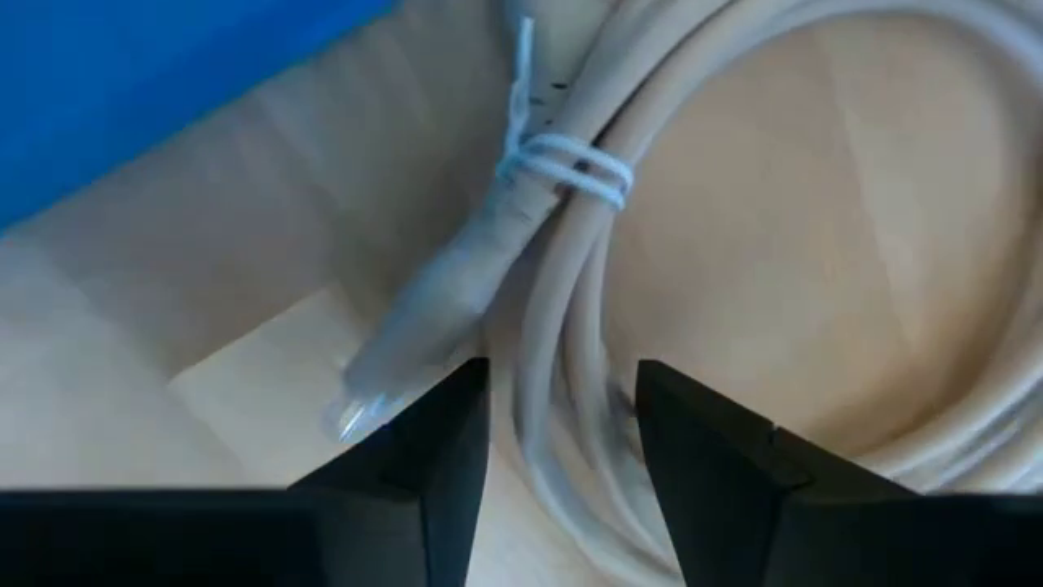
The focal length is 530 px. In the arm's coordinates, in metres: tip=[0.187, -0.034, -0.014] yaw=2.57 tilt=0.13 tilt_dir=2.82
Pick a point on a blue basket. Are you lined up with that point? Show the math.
Blue basket: pixel (121, 66)
Spot straight below the gripper: (570, 381)
Gap right in the picture ≈ -0.074 m
Gap up in the picture ≈ 0.059 m
Picture right, in the arm's axes = (cos(yaw), sin(yaw)) = (cos(2.57), sin(2.57)) = (-0.841, 0.541)
Picture up, in the arm's axes = (-sin(yaw), cos(yaw)) = (-0.541, -0.841)
Move = gap right * picture right + gap up * picture up = -0.074 * (-0.841, 0.541) + 0.059 * (-0.541, -0.841) = (0.030, -0.090) m
Goal = tip + move = (0.187, -0.034) + (0.030, -0.090) = (0.217, -0.124) m
Distance to move = sqrt(0.030^2 + (-0.090)^2) = 0.095 m
Lined up (within 0.02 m)? 0.095 >= 0.02, so no
